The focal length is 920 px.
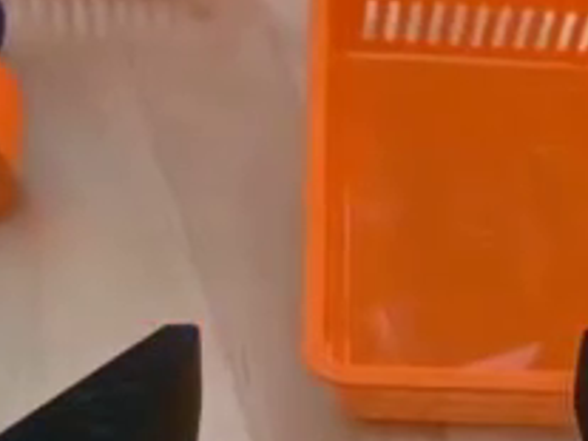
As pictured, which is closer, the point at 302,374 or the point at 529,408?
the point at 529,408

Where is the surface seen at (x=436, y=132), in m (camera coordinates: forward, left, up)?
(0.287, -0.044, 0.027)

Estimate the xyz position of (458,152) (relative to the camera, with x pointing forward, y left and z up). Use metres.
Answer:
(0.283, -0.051, 0.021)

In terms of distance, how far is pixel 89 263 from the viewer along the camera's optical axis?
259 mm

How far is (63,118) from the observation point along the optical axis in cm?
28.6

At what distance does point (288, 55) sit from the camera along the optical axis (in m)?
0.303

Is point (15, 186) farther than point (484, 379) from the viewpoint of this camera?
Yes

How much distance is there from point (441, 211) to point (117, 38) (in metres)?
0.121

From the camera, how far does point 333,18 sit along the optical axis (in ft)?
0.937

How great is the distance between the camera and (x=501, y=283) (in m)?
0.259

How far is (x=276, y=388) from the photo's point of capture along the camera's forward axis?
0.791ft

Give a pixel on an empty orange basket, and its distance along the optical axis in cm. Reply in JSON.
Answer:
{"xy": [546, 163], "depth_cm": 28.3}

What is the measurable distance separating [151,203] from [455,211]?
8.9 centimetres

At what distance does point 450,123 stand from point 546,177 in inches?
1.35

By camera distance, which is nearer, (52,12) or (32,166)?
(32,166)

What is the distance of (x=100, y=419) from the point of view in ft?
0.264

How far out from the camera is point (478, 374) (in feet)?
0.602

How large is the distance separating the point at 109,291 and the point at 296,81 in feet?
0.305
